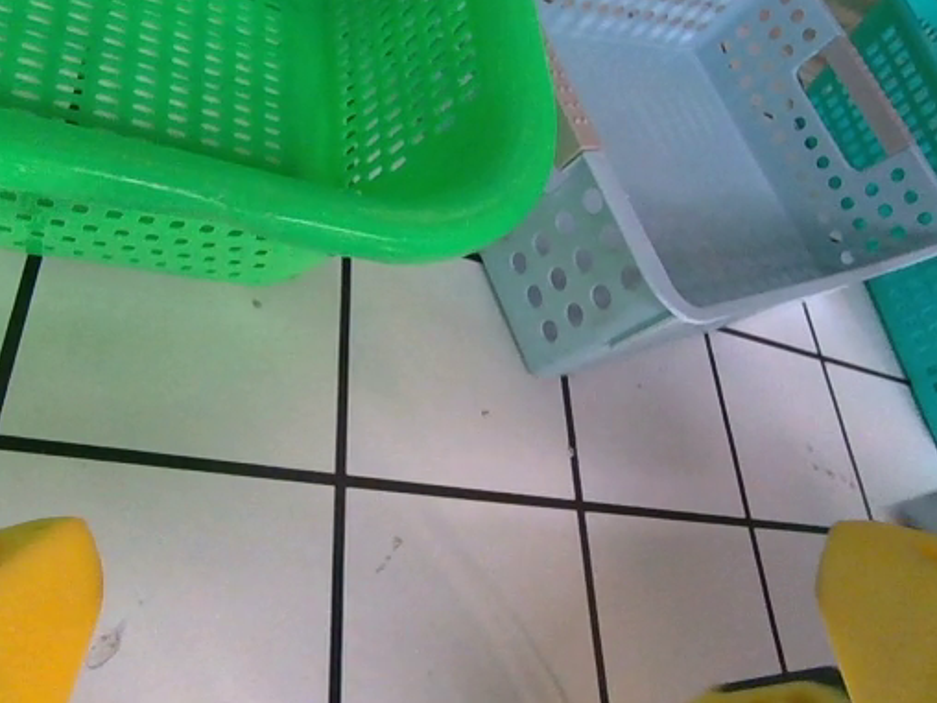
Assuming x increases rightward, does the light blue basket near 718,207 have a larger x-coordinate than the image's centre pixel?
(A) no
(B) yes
(B)
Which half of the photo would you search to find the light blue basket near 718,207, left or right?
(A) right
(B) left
(A)
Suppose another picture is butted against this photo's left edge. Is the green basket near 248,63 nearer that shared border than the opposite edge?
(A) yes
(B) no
(A)
